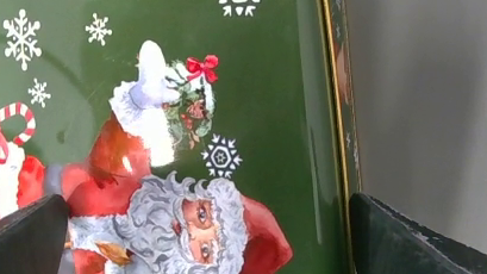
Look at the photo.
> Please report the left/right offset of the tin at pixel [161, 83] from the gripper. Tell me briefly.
1.3 cm left, approximately.
